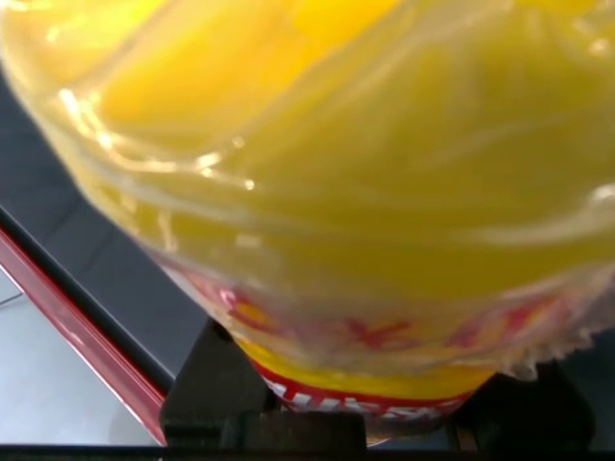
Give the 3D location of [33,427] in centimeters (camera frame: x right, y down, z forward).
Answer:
(-70.8, 51.0, 110.6)

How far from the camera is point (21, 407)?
113.7 centimetres

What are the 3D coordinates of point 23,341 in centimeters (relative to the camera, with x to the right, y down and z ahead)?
(-82.0, 32.1, 123.6)

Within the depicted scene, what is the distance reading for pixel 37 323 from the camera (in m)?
1.256

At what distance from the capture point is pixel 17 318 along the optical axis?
127.6cm

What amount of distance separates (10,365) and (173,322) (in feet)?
4.071

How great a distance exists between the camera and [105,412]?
109.2 cm

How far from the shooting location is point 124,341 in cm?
26.7

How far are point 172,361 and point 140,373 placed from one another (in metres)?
0.020

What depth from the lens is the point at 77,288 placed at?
11.46 inches

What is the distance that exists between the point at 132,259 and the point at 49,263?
0.063 meters

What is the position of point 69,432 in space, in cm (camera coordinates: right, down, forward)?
(-60.6, 51.6, 108.7)

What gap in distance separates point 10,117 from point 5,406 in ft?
3.536

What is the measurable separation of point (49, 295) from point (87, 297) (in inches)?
1.32

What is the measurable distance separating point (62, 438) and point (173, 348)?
108.7 centimetres

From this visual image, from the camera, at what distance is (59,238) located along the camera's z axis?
310mm

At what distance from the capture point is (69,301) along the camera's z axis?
28.5 centimetres

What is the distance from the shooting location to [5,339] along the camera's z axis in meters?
1.246
